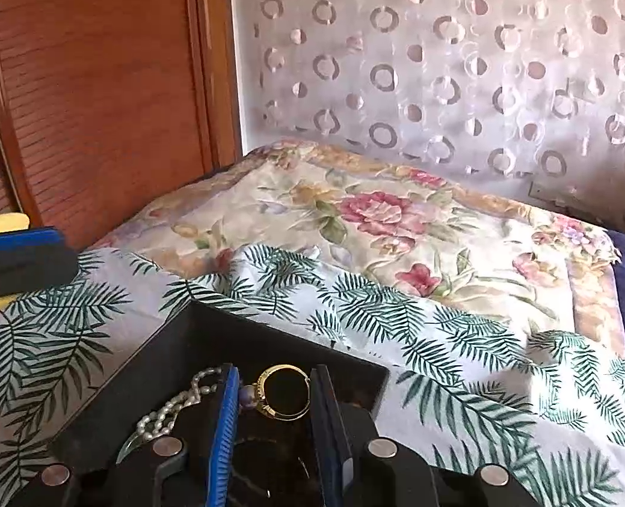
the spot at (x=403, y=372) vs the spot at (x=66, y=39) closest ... The spot at (x=403, y=372)
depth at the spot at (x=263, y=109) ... 84.5 in
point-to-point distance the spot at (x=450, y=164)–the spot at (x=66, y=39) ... 70.3 in
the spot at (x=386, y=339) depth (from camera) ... 24.1 in
